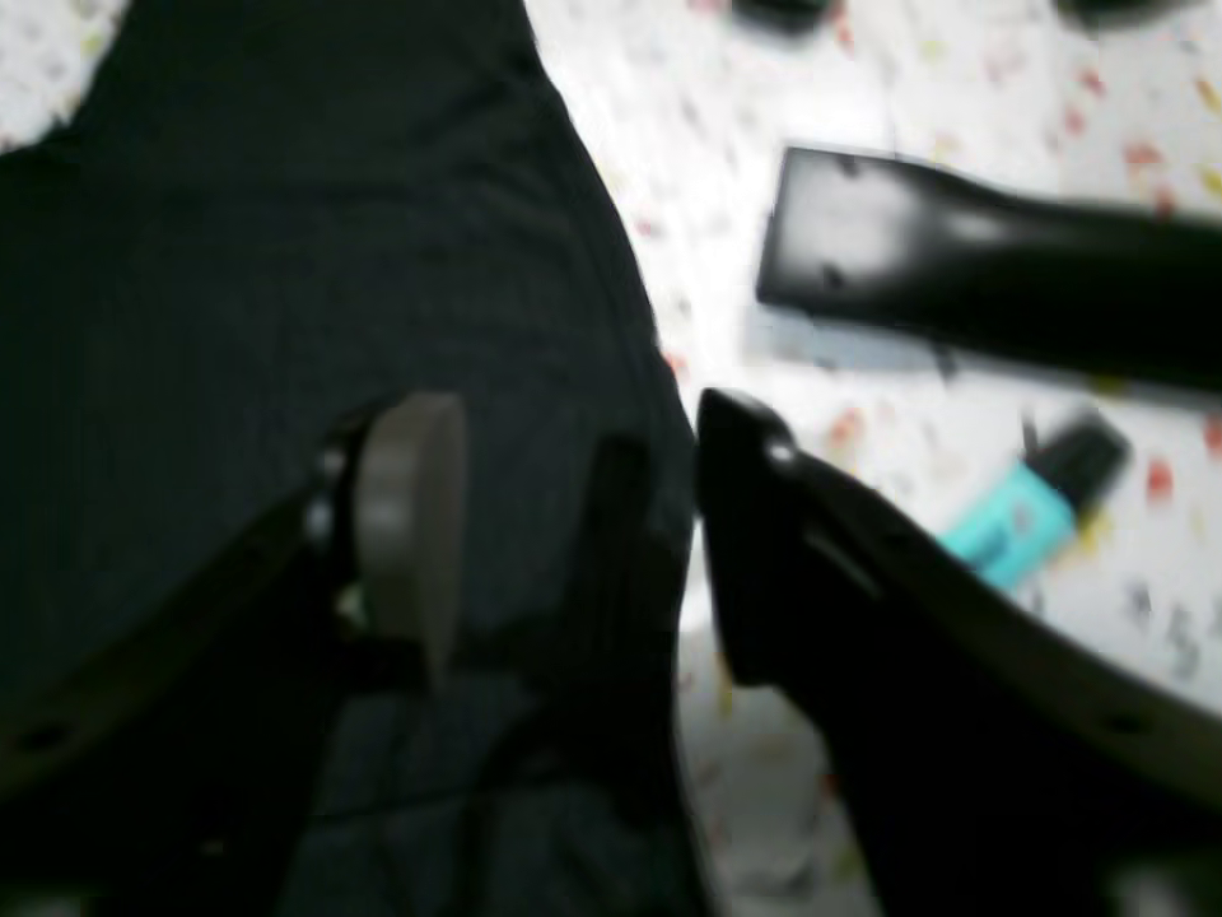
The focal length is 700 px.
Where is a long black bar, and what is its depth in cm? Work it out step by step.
Pixel: (1040, 301)
Edges: (1039, 364), (1070, 202)
Apparent size = sqrt((1070 - 1039)**2 + (364 - 202)**2) = 165 px
Real size ~ 5.1 cm
Distance = focal length * real size / apparent size = 700 * 5.1 / 165 = 21.6 cm
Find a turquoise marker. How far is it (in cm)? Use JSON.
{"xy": [1027, 503], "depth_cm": 22.0}
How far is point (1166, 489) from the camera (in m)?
0.23
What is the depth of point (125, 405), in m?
0.27
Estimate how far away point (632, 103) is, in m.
0.28
